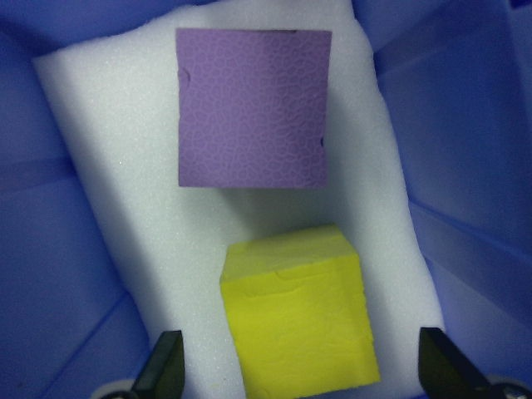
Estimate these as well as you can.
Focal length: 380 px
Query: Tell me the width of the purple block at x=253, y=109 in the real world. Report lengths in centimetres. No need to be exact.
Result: 6 centimetres.
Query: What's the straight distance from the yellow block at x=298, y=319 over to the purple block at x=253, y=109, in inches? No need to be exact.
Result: 4 inches.
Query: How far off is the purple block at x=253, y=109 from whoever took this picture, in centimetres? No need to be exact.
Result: 15 centimetres.
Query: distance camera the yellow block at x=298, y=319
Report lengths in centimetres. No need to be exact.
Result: 17 centimetres.
